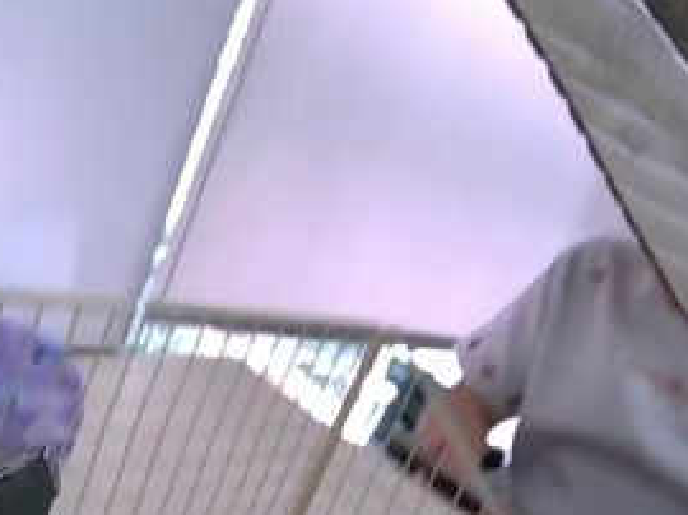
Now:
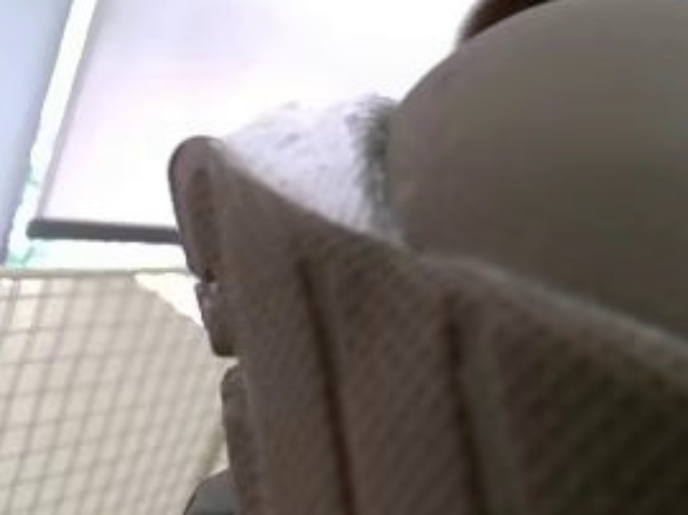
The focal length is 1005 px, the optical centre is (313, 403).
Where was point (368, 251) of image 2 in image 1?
moved
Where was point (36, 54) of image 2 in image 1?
[163, 141]
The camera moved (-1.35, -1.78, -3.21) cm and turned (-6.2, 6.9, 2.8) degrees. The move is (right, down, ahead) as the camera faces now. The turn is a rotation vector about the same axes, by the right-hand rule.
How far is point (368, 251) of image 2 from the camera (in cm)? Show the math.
Match in image 1: it moved, so can't triangulate
Depth ≈ 6.8 cm
